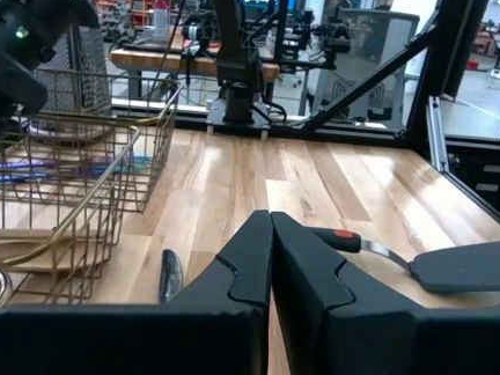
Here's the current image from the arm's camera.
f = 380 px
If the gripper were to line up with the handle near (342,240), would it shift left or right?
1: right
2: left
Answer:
1: right
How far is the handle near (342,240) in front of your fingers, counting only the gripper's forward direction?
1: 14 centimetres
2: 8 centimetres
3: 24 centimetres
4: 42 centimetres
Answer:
3: 24 centimetres
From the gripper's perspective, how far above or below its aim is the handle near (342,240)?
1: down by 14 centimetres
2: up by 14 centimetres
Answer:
1: down by 14 centimetres
